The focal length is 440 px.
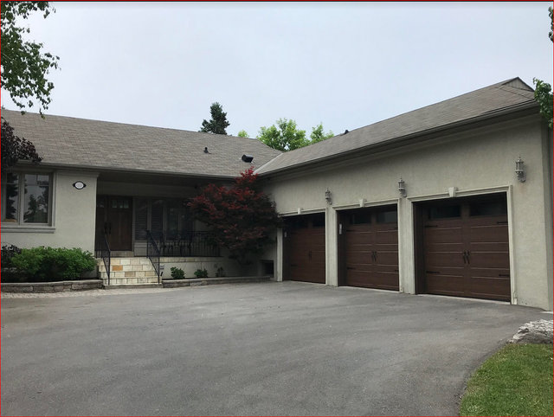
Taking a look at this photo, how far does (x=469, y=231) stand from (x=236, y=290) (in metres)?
7.07

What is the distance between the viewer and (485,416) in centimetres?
398

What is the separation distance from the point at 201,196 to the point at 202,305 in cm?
694

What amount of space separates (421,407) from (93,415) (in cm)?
311

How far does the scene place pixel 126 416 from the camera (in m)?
4.16

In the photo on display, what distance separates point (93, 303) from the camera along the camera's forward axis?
10.9 meters

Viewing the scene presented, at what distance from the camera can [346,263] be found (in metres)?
14.4

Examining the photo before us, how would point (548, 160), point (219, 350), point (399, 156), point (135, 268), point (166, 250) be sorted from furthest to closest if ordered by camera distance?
point (166, 250) → point (135, 268) → point (399, 156) → point (548, 160) → point (219, 350)

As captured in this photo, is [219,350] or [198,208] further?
[198,208]

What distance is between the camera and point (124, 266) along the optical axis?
15750 mm

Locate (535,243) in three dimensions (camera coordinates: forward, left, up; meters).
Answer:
(9.12, -5.30, -0.72)

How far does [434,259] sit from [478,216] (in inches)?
64.6

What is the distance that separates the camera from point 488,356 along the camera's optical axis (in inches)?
221

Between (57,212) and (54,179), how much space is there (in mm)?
1121

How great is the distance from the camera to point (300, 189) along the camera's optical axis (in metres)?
16.3

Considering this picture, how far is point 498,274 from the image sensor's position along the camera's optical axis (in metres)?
10.0

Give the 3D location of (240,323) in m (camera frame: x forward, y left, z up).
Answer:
(8.35, 0.69, -2.15)

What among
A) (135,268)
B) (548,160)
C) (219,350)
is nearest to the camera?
(219,350)

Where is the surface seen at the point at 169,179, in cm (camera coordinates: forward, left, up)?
(1827, 443, 119)

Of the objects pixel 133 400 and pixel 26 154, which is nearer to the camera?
pixel 133 400

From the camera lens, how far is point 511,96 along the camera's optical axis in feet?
35.4

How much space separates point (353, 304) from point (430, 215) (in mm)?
3372

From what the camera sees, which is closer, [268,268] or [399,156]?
[399,156]
